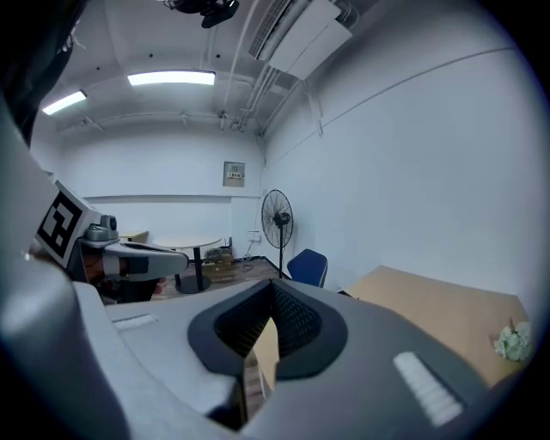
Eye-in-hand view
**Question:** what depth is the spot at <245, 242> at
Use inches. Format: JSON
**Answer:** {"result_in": 113.1}

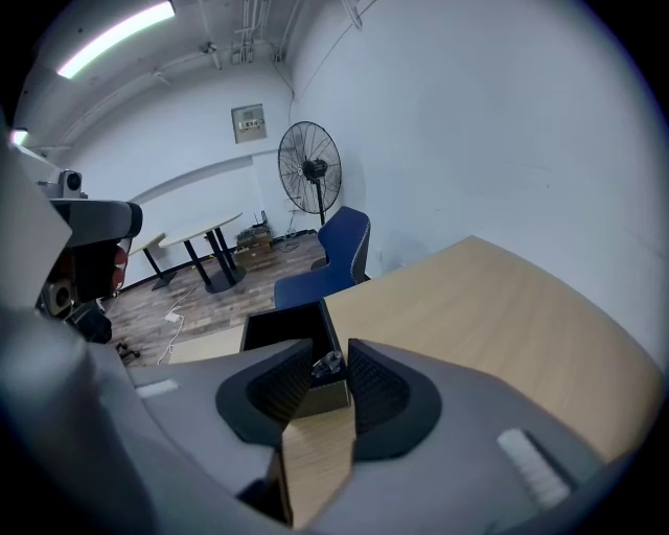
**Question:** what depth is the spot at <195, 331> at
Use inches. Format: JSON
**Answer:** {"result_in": 44.8}

